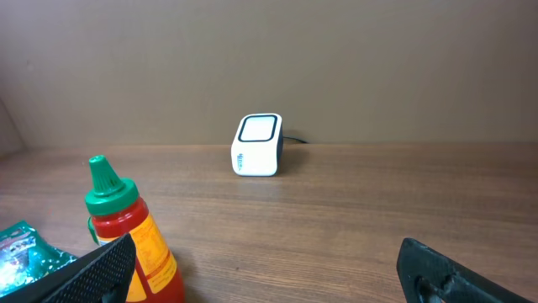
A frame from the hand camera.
From the tips of the fingers, how far forward along the approach axis is the green packet near x=30, y=259 (mm)? Format: JSON
Answer: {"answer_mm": 189}
Looking at the image, is the white cube scanner near x=258, y=141 situated on the gripper's left or right? Format: JSON
Answer: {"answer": "left"}
Tell me whether the jaws would still fall short of the bottle near x=120, y=217 once pushed 40 mm along their axis. Format: JSON
Answer: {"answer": true}
Tell me the along-axis distance from the gripper's tips to the white cube scanner near x=258, y=141. Use mm. Format: JSON
Answer: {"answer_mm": 405}
